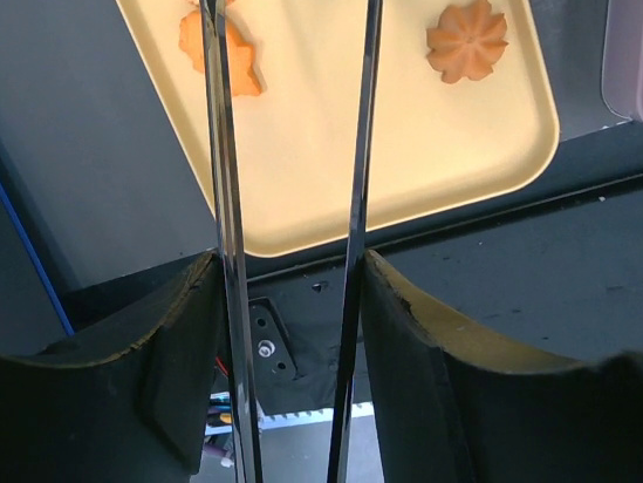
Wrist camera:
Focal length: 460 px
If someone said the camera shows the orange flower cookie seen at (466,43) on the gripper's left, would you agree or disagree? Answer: Disagree.
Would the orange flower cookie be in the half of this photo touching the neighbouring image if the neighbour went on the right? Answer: Yes.
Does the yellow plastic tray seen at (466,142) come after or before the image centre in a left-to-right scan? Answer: After.
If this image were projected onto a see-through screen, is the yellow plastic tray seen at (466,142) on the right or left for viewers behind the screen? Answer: Left.
